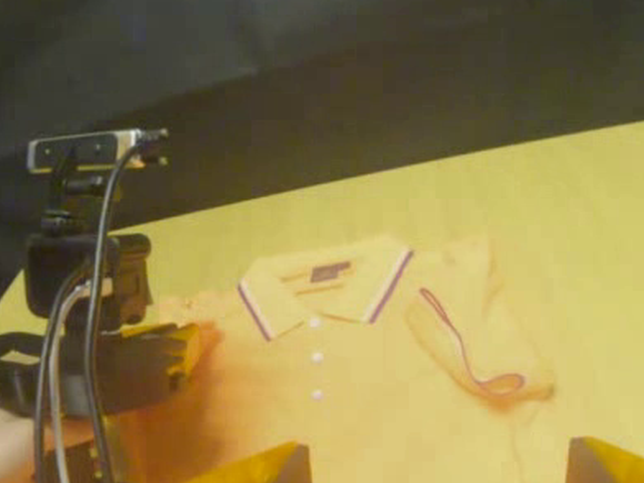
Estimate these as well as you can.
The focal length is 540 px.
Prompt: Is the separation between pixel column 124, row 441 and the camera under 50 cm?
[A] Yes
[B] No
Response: A

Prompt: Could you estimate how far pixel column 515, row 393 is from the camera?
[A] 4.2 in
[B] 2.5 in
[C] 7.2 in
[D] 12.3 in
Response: D

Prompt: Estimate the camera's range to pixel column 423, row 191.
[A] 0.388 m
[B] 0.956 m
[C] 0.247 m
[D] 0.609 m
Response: D

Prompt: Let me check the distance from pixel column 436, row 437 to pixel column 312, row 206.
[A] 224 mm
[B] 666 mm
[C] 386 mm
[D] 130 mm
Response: C

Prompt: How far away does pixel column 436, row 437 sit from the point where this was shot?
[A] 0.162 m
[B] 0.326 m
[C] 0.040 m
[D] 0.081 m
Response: B

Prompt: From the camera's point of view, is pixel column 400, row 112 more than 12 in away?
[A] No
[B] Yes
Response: B

